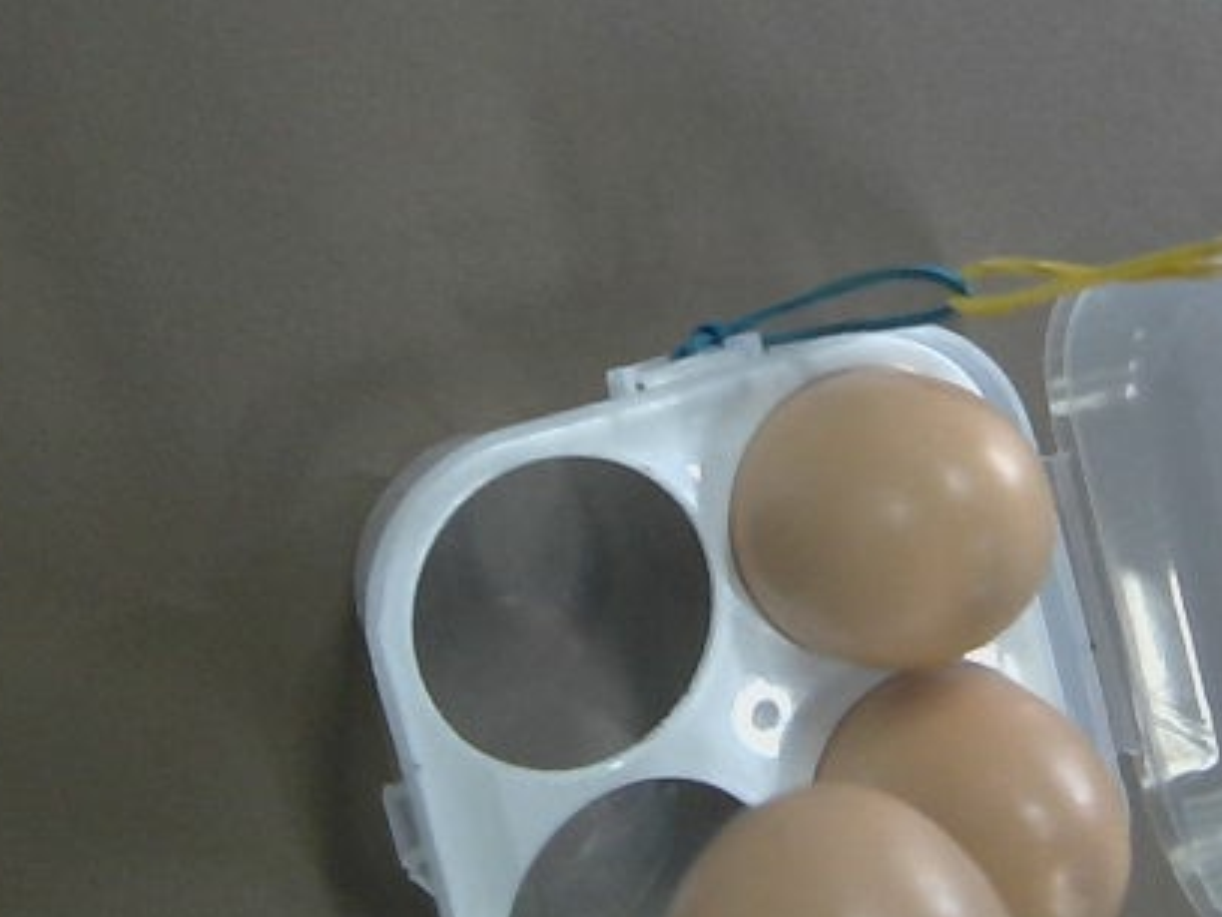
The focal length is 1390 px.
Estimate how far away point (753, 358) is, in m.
0.205
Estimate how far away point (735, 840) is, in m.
0.161
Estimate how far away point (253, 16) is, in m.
0.213
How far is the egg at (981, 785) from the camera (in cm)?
18.7
